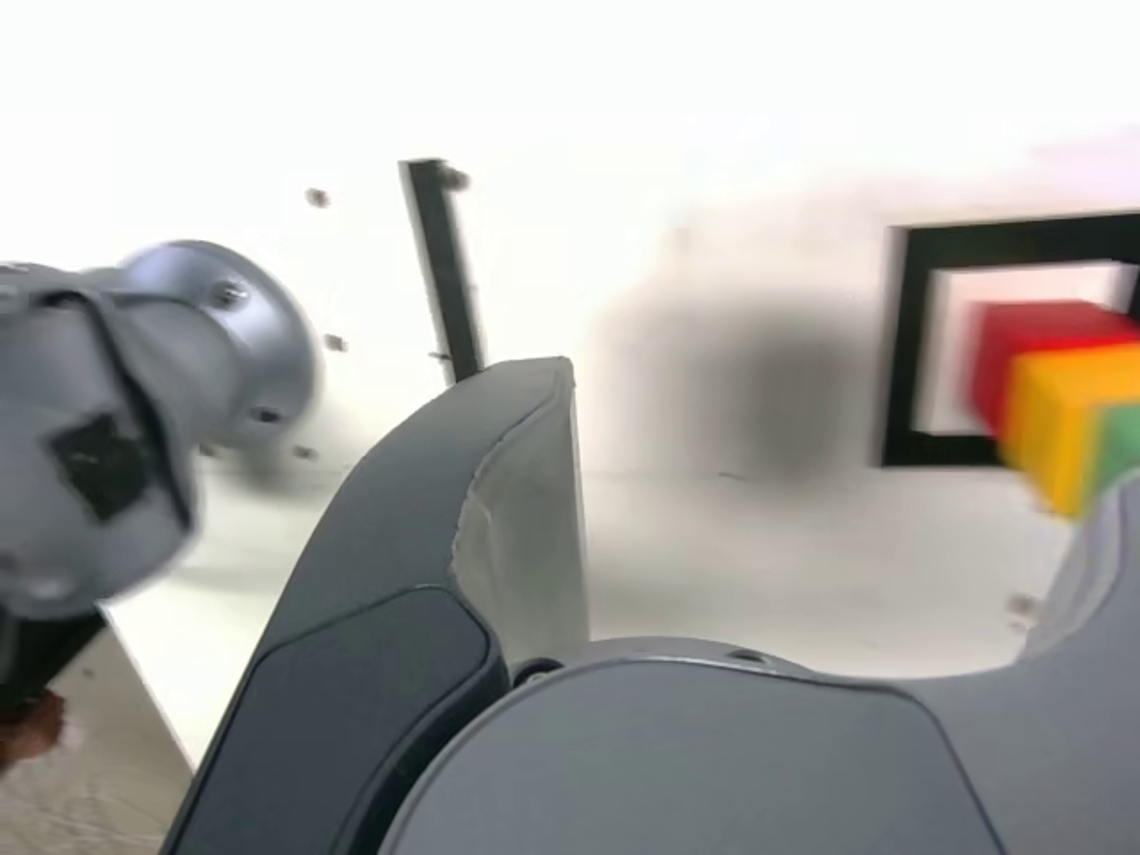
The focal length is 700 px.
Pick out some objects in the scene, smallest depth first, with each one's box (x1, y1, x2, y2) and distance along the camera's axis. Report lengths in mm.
1. green cube: [1087, 403, 1140, 502], 194 mm
2. yellow cube: [1001, 344, 1140, 517], 208 mm
3. red cube: [965, 301, 1140, 438], 248 mm
4. black square frame: [880, 212, 1140, 467], 262 mm
5. black strip: [401, 160, 484, 383], 284 mm

